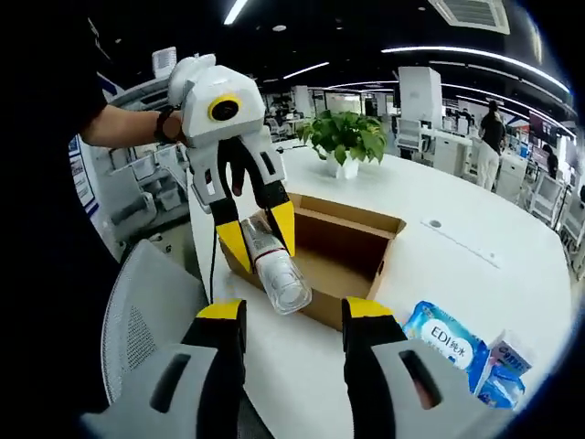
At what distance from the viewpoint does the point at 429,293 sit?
28.1cm

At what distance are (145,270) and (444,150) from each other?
3342 mm

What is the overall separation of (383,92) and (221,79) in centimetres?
648.3

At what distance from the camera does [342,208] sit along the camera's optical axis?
517 mm

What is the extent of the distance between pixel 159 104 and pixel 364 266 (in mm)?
3983

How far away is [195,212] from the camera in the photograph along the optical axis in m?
0.688

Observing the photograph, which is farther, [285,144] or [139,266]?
[285,144]

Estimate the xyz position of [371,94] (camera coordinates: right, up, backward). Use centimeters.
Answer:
(251.0, 391.2, -492.6)

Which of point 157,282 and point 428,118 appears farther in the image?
point 428,118

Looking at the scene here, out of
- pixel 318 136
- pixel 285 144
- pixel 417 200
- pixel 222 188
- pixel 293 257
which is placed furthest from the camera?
pixel 285 144

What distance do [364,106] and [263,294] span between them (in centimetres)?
661.0

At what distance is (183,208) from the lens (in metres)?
2.293

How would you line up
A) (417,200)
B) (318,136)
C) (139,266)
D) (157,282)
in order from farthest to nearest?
(318,136) > (417,200) > (157,282) > (139,266)

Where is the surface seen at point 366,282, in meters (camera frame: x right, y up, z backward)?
(0.140, -0.125, -0.334)

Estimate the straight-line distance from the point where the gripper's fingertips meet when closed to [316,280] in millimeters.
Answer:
243

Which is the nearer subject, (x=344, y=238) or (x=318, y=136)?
(x=344, y=238)

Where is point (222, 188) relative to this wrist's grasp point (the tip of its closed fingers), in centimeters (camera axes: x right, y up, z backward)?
(-7.3, 7.9, -3.2)

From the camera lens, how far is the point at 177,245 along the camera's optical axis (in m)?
1.804

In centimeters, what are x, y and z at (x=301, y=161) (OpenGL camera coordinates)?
(4.6, 32.2, -109.6)

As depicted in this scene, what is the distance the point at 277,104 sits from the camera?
5.662 metres

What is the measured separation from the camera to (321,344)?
0.810 feet

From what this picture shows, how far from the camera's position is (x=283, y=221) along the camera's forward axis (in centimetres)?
16.3

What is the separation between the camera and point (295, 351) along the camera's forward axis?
0.240 metres

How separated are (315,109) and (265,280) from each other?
6.630 m

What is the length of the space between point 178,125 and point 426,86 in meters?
5.565

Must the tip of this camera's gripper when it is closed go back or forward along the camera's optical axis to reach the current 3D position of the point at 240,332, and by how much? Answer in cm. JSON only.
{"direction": "back", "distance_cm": 4.9}

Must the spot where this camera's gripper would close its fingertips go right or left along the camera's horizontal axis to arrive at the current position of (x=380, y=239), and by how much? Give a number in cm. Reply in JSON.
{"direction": "right", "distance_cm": 14.4}
